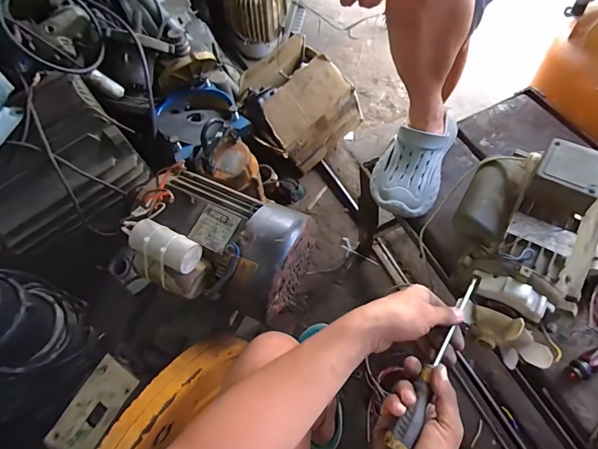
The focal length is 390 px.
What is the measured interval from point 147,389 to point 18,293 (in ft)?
1.110

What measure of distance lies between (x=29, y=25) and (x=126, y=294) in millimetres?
622

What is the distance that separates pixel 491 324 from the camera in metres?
0.495

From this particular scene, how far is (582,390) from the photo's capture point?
549mm

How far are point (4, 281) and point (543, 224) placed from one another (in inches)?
35.23

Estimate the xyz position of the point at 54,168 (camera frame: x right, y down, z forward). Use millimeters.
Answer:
(-508, -117, 841)

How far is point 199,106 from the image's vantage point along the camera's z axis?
1.080m

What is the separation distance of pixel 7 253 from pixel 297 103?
2.512 ft

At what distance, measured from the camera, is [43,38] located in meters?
0.920

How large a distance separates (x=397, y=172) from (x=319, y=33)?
3.542 feet

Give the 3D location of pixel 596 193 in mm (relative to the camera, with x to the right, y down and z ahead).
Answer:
(380, -40, 467)

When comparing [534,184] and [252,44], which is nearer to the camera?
[534,184]

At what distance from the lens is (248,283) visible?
0.591 m

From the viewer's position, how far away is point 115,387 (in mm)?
687

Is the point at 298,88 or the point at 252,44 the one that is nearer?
the point at 298,88

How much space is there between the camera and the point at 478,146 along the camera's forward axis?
78.7cm

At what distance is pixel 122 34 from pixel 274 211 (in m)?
0.696

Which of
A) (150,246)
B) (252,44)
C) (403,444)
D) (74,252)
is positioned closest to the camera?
(403,444)

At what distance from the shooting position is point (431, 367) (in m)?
0.429

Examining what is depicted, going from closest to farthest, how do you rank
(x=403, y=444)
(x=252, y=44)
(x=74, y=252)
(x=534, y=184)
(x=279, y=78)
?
(x=403, y=444) < (x=534, y=184) < (x=74, y=252) < (x=279, y=78) < (x=252, y=44)

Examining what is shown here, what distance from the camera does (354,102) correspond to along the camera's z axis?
1163 millimetres

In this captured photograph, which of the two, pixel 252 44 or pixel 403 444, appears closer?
pixel 403 444

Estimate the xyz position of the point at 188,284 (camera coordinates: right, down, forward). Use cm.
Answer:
(-16.1, 8.8, 58.0)
